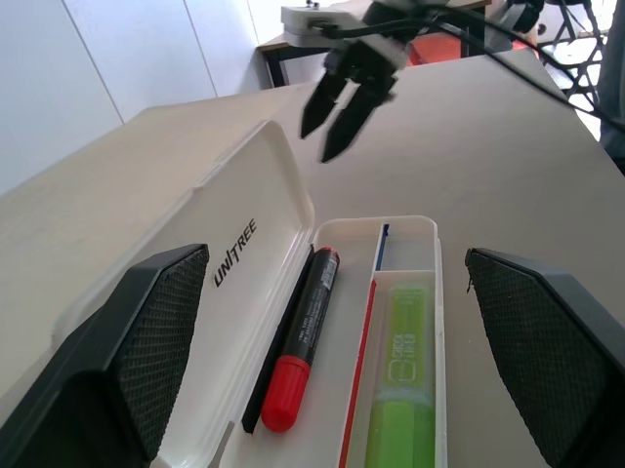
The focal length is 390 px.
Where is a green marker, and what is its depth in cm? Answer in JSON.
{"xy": [400, 443], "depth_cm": 14.9}
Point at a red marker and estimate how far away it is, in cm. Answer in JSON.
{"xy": [287, 385], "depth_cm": 17.8}
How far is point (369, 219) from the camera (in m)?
0.279
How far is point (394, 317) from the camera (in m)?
0.206
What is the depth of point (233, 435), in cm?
16.5
